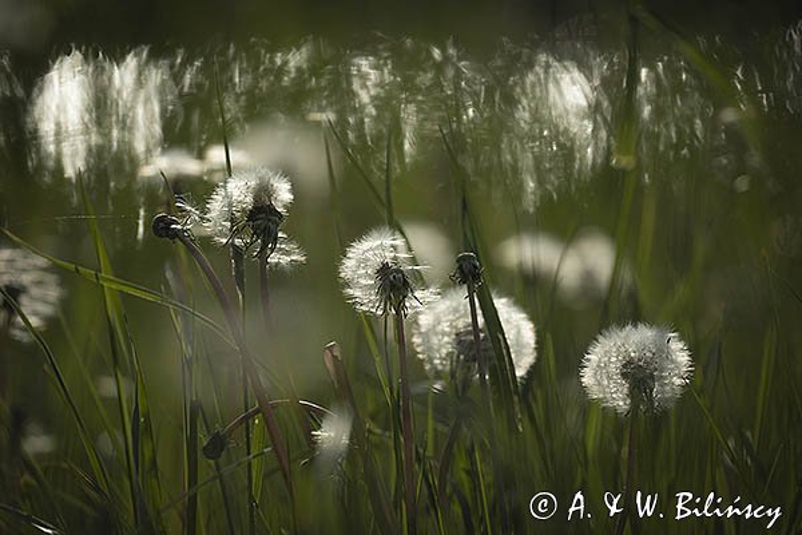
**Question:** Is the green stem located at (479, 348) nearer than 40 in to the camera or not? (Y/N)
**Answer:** Y

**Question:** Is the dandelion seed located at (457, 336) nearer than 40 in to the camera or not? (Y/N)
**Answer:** Y

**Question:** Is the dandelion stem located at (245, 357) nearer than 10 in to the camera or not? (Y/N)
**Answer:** N

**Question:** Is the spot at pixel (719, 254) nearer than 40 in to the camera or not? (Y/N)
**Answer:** Y

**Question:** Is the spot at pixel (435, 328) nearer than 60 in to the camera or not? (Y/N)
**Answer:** Y

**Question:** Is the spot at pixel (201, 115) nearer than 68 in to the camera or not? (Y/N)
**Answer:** Y

